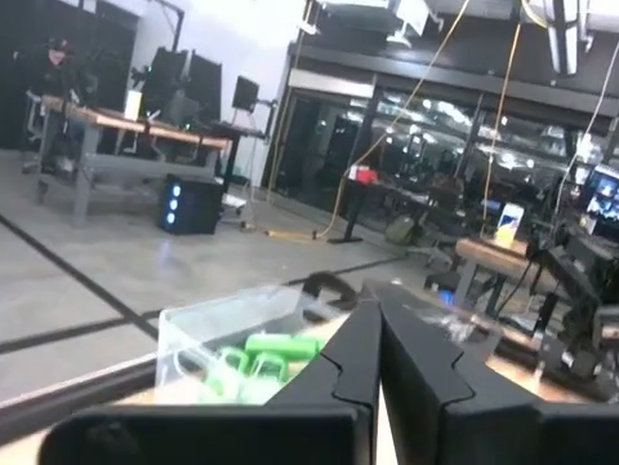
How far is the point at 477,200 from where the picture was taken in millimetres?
3873

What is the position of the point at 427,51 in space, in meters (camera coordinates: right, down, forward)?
(1.199, -1.835, 4.144)

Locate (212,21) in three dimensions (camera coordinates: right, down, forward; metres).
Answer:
(-1.004, -2.199, 4.445)

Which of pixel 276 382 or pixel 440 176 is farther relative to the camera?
pixel 440 176

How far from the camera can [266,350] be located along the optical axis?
45.7 centimetres

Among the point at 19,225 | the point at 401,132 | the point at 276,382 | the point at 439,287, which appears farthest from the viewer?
the point at 401,132

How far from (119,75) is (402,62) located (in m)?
2.814

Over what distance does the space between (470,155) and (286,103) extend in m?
2.311

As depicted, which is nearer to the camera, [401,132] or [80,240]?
[80,240]

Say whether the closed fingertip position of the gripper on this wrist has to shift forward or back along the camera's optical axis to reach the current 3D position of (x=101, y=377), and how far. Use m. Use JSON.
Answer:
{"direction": "forward", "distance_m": 0.281}

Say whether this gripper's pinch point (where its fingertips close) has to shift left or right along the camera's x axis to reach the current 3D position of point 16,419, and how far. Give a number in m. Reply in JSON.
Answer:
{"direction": "left", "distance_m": 0.234}

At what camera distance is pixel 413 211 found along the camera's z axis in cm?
438.0

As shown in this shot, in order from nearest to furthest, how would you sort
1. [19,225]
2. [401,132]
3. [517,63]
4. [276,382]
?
[276,382], [19,225], [517,63], [401,132]

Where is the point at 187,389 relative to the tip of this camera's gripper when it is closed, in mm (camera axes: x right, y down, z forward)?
(-123, 115, 258)

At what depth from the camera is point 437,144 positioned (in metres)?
4.103

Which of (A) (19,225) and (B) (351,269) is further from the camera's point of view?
(B) (351,269)

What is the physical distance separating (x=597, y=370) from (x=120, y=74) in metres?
4.561

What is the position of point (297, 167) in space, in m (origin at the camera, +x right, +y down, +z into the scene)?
(-0.136, -0.792, 5.133)

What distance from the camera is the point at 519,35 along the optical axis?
3634 mm

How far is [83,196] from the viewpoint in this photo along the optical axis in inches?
134.41

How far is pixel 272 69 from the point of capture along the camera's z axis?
4.880m

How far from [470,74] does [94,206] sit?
3.714 metres

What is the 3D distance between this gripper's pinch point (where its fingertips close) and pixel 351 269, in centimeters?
377.5

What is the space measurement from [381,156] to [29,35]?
3498 mm

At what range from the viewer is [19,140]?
4.290 m

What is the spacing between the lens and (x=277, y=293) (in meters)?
0.517

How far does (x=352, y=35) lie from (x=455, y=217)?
7.661 feet
